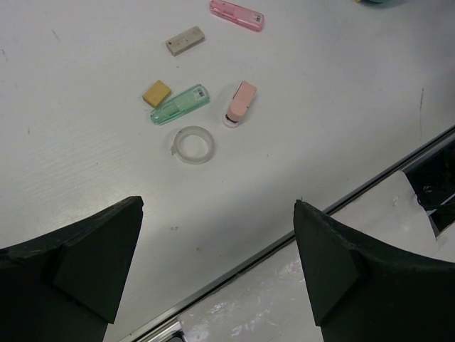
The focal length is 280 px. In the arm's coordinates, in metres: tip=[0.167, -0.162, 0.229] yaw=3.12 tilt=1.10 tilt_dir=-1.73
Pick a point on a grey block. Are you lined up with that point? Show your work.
Grey block: at (185, 40)
Going straight down, the gripper lands at: (180, 218)
Error right in the picture ≈ -0.003 m
Error up in the picture ≈ 0.245 m
Picture right, in the arm's axes = (cos(yaw), sin(yaw)) = (cos(3.12), sin(3.12)) = (-1.000, 0.022)
Picture up, in the arm's axes = (-sin(yaw), cos(yaw)) = (-0.022, -1.000)
Move = error right · picture right + error up · picture up = -0.003 · (-1.000, 0.022) + 0.245 · (-0.022, -1.000) = (-0.002, -0.245) m
New position = tip + move = (0.167, -0.162) + (-0.002, -0.245) = (0.165, -0.407) m
Length of the move = √((-0.002)² + (-0.245)²) = 0.245 m
Lined up (within 0.02 m)? 0.245 ≥ 0.02, so no
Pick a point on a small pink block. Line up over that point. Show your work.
Small pink block: at (240, 104)
Going straight down, the gripper lands at: (180, 218)
Error right in the picture ≈ 0.069 m
Error up in the picture ≈ 0.147 m
Picture right, in the arm's axes = (cos(yaw), sin(yaw)) = (cos(3.12), sin(3.12)) = (-1.000, 0.022)
Picture up, in the arm's axes = (-sin(yaw), cos(yaw)) = (-0.022, -1.000)
Move = error right · picture right + error up · picture up = 0.069 · (-1.000, 0.022) + 0.147 · (-0.022, -1.000) = (-0.072, -0.145) m
New position = tip + move = (0.167, -0.162) + (-0.072, -0.145) = (0.095, -0.307) m
Length of the move = √((-0.072)² + (-0.145)²) = 0.162 m
Lined up before moving (within 0.02 m)? 0.162 ≥ 0.02, so no
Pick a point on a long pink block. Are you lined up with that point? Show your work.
Long pink block: at (237, 14)
Going straight down, the gripper lands at: (180, 218)
Error right in the picture ≈ 0.071 m
Error up in the picture ≈ 0.302 m
Picture right, in the arm's axes = (cos(yaw), sin(yaw)) = (cos(3.12), sin(3.12)) = (-1.000, 0.022)
Picture up, in the arm's axes = (-sin(yaw), cos(yaw)) = (-0.022, -1.000)
Move = error right · picture right + error up · picture up = 0.071 · (-1.000, 0.022) + 0.302 · (-0.022, -1.000) = (-0.078, -0.300) m
New position = tip + move = (0.167, -0.162) + (-0.078, -0.300) = (0.089, -0.462) m
Length of the move = √((-0.078)² + (-0.300)²) = 0.310 m
Lined up (within 0.02 m)? 0.310 ≥ 0.02, so no
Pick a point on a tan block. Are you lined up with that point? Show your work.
Tan block: at (156, 93)
Going straight down, the gripper lands at: (180, 218)
Error right in the picture ≈ -0.038 m
Error up in the picture ≈ 0.161 m
Picture right, in the arm's axes = (cos(yaw), sin(yaw)) = (cos(3.12), sin(3.12)) = (-1.000, 0.022)
Picture up, in the arm's axes = (-sin(yaw), cos(yaw)) = (-0.022, -1.000)
Move = error right · picture right + error up · picture up = -0.038 · (-1.000, 0.022) + 0.161 · (-0.022, -1.000) = (0.034, -0.162) m
New position = tip + move = (0.167, -0.162) + (0.034, -0.162) = (0.201, -0.324) m
Length of the move = √(0.034² + (-0.162)²) = 0.166 m
Lined up (within 0.02 m)? 0.166 ≥ 0.02, so no
